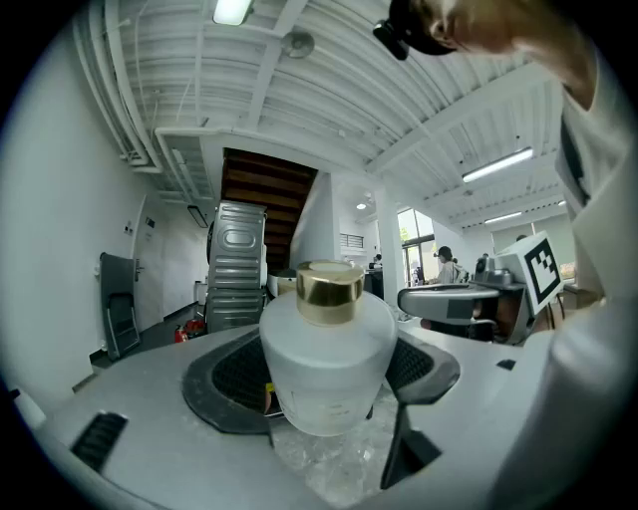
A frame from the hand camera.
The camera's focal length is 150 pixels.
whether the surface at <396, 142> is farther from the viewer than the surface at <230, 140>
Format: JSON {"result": true}
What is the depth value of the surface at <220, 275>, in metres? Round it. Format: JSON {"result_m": 1.2}
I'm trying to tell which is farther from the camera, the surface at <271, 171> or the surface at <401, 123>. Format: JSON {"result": "surface at <271, 171>"}
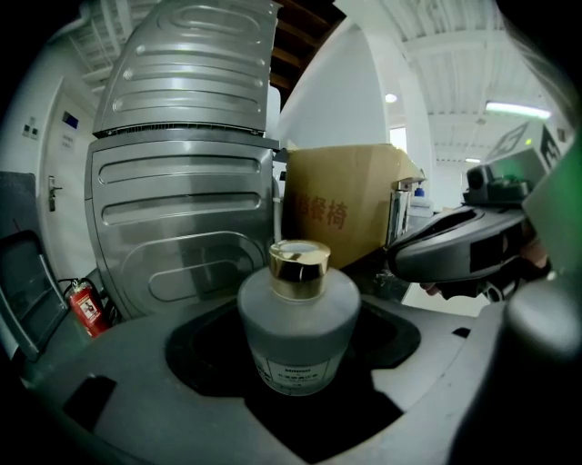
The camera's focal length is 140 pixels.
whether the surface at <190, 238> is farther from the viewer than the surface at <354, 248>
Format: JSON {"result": false}
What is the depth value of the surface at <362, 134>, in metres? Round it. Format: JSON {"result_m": 0.8}
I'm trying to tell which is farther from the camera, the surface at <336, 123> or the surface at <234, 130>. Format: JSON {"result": "surface at <336, 123>"}
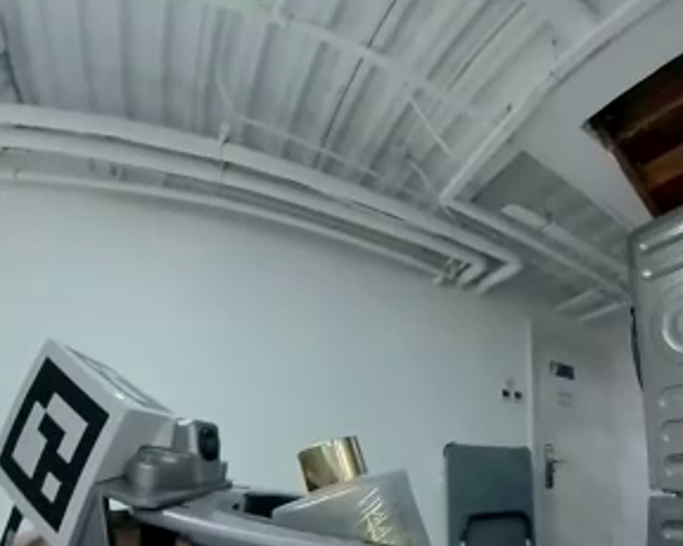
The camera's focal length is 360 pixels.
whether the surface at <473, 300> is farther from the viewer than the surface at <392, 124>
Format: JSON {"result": true}
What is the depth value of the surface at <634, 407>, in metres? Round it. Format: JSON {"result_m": 2.4}
